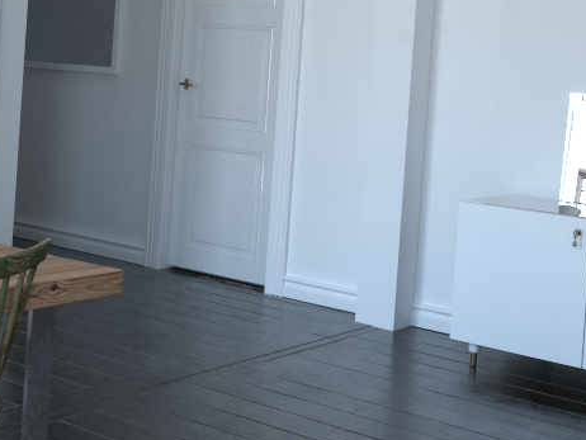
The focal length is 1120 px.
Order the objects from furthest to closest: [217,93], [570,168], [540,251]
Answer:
[217,93] → [570,168] → [540,251]

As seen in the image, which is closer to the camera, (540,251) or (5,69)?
(540,251)

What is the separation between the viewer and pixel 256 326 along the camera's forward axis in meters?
5.54

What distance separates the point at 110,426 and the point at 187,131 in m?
3.02

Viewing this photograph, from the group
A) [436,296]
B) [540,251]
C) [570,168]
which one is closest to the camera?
[540,251]

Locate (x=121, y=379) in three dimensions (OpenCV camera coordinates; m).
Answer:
(-0.68, 0.62, 4.48)

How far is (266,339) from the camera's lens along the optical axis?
5.31 meters

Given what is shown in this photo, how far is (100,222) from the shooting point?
7080mm

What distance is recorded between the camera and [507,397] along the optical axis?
4.68m

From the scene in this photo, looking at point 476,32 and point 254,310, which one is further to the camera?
point 254,310

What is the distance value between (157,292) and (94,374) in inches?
64.5

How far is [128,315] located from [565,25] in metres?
2.52

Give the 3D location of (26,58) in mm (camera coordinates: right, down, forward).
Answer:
(-1794, -1075, 7369)

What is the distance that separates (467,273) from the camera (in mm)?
5007

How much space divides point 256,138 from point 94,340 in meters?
1.80

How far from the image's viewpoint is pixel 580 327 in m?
4.73

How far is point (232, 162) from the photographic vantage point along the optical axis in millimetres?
6502

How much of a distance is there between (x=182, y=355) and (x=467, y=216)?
138 centimetres

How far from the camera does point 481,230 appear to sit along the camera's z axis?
16.2 ft

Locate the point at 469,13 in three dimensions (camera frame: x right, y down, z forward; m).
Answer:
(0.88, -1.02, 5.50)

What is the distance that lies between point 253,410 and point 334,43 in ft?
7.93

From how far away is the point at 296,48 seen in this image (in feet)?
20.0
